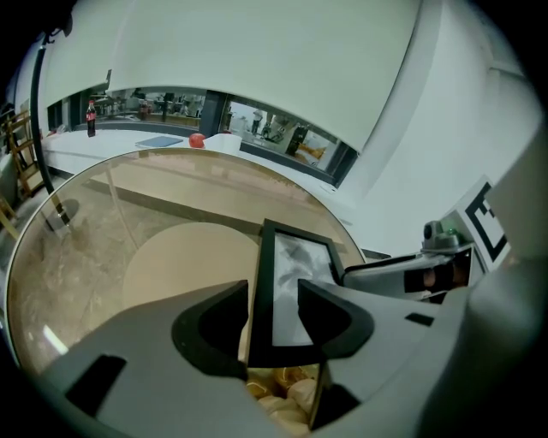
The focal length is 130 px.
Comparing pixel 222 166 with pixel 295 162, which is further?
pixel 295 162

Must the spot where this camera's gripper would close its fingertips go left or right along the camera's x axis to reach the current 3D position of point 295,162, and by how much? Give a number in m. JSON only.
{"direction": "right", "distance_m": 0.128}

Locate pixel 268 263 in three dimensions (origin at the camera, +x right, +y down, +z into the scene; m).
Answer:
(-0.007, 0.046, 0.133)

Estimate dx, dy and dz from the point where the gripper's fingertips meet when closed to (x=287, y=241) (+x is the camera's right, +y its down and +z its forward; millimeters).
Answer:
(7, -25, 49)

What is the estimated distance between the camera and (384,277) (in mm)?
84

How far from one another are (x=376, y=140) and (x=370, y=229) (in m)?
0.584

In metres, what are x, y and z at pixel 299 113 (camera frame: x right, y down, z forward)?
(0.120, -0.526, 0.531)

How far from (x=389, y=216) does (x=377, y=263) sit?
0.937m

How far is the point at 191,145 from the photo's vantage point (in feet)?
1.601

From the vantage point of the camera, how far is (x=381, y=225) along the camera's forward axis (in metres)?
0.778

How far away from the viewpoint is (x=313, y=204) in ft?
1.010

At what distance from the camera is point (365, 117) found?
52.9 cm

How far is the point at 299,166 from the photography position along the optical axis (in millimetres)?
808

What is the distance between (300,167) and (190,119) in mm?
1227

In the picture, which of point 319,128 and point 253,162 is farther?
point 319,128

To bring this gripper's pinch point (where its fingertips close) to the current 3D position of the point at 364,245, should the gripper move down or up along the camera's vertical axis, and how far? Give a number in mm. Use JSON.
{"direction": "down", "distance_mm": 152}

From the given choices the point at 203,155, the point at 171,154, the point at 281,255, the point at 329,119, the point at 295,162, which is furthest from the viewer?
the point at 295,162

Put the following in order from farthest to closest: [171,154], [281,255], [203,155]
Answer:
[203,155], [171,154], [281,255]

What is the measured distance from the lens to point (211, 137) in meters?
0.467

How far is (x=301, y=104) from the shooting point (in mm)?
504

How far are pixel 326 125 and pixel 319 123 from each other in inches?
1.56

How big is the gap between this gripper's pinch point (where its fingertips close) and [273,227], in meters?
0.071

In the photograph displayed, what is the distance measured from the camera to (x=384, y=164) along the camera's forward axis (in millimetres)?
531

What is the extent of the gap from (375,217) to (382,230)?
0.652 feet

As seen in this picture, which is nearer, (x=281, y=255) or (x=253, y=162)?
(x=281, y=255)

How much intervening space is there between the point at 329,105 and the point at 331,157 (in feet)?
1.536

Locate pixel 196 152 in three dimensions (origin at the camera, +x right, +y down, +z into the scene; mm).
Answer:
(-244, -208, 342)
